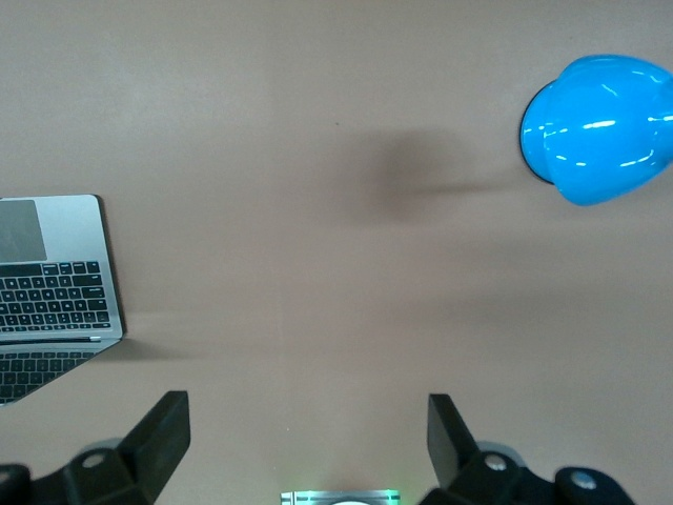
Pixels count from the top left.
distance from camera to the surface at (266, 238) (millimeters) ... 566
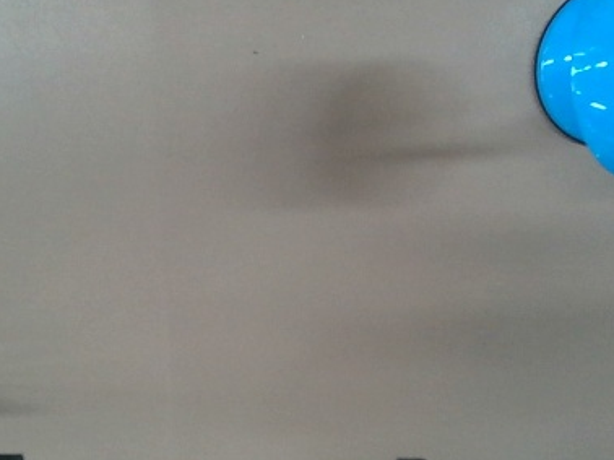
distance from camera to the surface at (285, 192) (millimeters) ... 563
